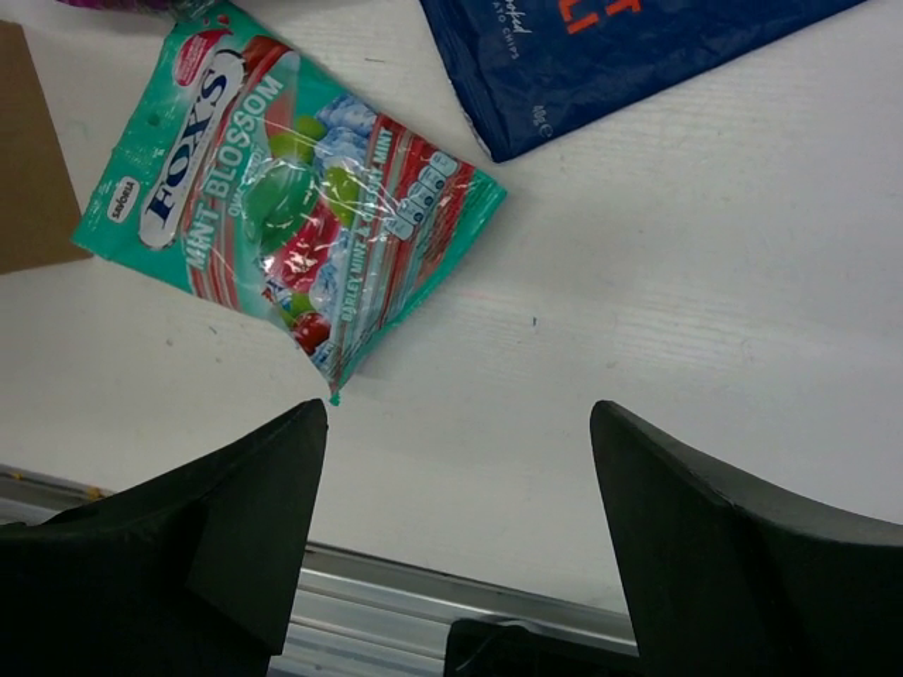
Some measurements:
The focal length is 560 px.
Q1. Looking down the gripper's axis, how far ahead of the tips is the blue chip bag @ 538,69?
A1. 0.161 metres

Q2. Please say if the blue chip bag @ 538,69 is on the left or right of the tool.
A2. Right

